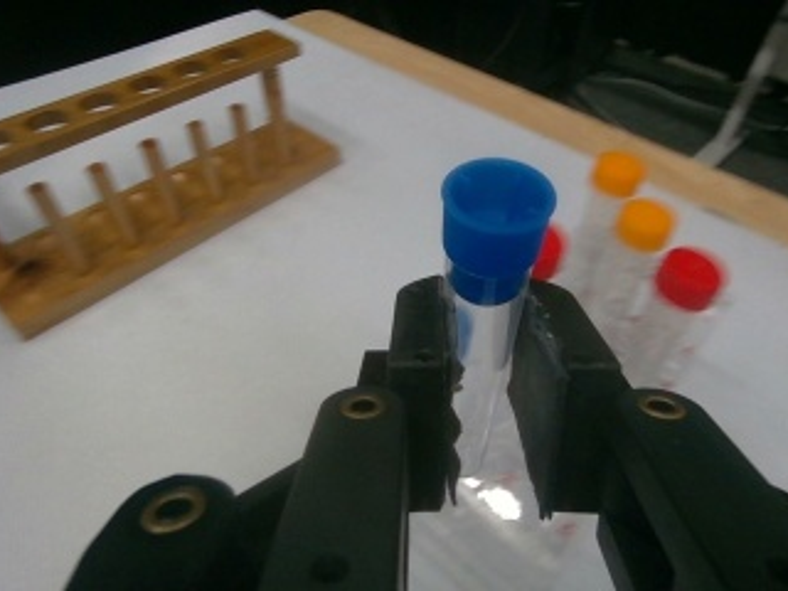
What does the orange cap seen at [619, 173] measure across in mm? No need to be exact. 19
distance from camera to the orange cap seen at [619, 173] in mm? No need to be exact. 219
how far apart the blue-capped tube seen at [498, 195] and the orange cap seen at [619, 173]
I need it in mm. No need to be exact. 171
